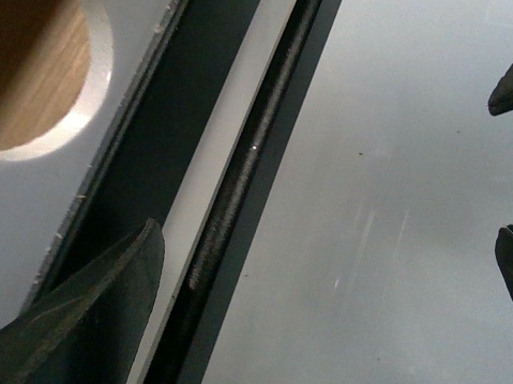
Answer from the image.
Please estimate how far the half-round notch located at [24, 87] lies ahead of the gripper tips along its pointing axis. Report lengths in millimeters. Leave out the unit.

105

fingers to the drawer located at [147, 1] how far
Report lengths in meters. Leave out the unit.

0.066

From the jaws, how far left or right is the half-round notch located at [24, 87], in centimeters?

left by 12.9

